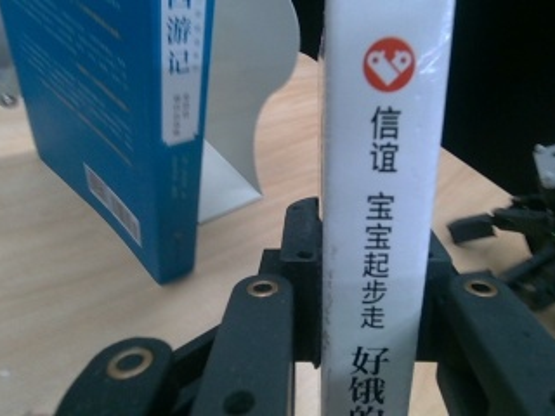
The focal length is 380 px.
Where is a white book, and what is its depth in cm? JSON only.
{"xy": [385, 37], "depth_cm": 5.7}
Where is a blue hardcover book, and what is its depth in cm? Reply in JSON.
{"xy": [110, 56], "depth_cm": 17.4}
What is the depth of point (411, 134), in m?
0.062
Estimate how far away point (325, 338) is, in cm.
7.6
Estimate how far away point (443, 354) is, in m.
0.077
